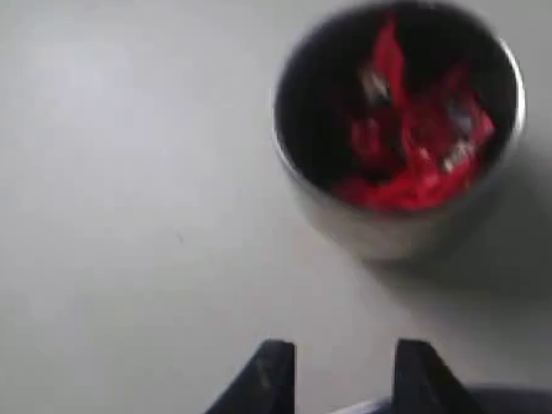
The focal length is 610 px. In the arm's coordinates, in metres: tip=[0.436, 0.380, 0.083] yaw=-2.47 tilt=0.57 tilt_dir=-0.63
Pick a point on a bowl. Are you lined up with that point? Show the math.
Bowl: pixel (441, 36)
Where the gripper would land: (387, 364)
Gap right in the picture ≈ 0.019 m
Gap up in the picture ≈ 0.092 m
Picture right, in the arm's axes = (cos(yaw), sin(yaw)) = (cos(-2.47), sin(-2.47)) = (-0.783, -0.622)
Picture up, in the arm's axes = (-sin(yaw), cos(yaw)) = (0.622, -0.783)
Move = gap right · picture right + gap up · picture up = 0.019 · (-0.783, -0.622) + 0.092 · (0.622, -0.783) = (0.042, -0.084) m
Goal = tip + move = (0.436, 0.380) + (0.042, -0.084) = (0.478, 0.296) m
Distance to move = √(0.042² + (-0.084)²) = 0.094 m
Lined up (within 0.02 m)? 0.094 ≥ 0.02, so no
